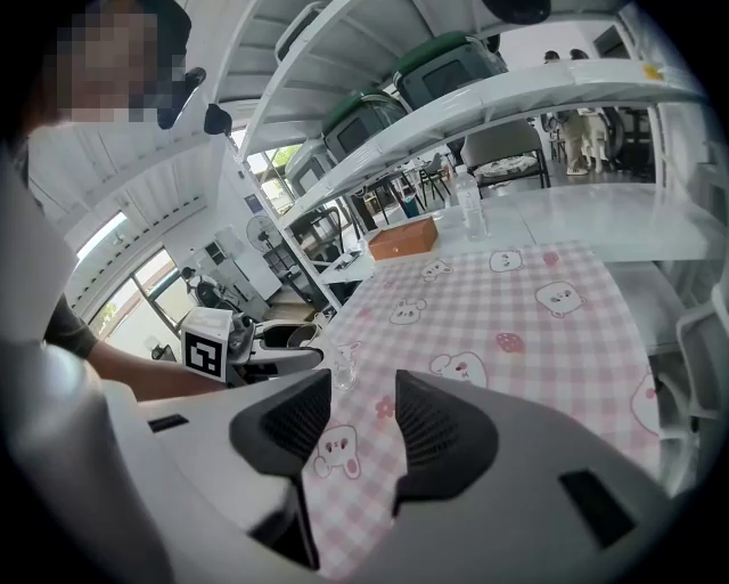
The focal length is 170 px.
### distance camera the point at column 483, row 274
Approximately 34.6 centimeters.

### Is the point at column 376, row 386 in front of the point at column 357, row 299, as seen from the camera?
Yep.

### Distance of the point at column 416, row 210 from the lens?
About 243.8 centimeters.

